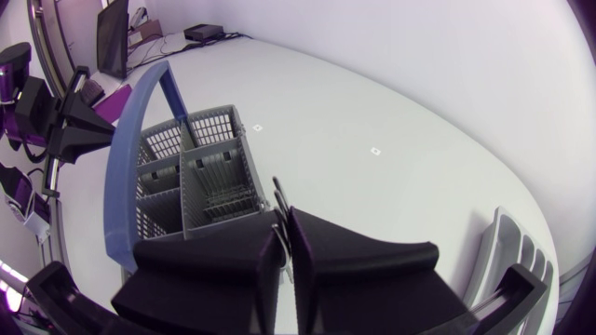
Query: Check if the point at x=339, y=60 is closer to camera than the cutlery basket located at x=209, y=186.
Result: no
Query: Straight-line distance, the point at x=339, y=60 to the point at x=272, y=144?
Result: ~41.8 centimetres
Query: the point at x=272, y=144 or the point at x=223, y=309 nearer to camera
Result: the point at x=223, y=309
